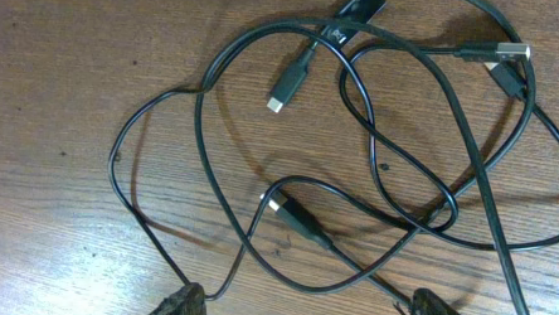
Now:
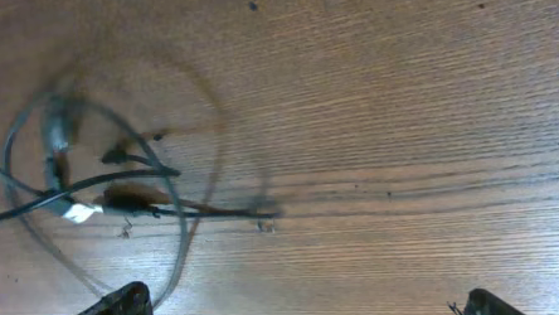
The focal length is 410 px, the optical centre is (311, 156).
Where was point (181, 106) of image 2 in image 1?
[435, 145]
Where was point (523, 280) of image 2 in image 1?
out of view
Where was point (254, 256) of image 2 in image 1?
out of view
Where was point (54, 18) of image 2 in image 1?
[326, 3]
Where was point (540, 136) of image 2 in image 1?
out of view
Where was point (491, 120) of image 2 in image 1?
out of view
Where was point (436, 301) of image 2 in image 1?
out of view
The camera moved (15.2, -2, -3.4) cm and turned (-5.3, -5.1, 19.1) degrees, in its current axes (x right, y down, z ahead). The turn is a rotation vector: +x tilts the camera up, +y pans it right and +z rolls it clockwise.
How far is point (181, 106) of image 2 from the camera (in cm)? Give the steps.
Match in image 1: (435, 145)
Lens distortion: small
With the camera's turn undone = (435, 145) rotated by (5.3, 5.1, -19.1) degrees = (460, 59)
Shift in x = 460 - 181 = 279 px
Pixels from centre = 460 - 311 = 149 px
Depth = (focal length * move right - pixels from centre * move ahead) / shift = (410 * 15.2 - 149 * (-3.4)) / 279 = (6232 - (-506.6)) / 279 = 6738.6 / 279 = 24.2 cm
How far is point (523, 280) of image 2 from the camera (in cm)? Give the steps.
Match in image 1: out of view, so can't triangulate
Estimated depth ~ 21.8 cm
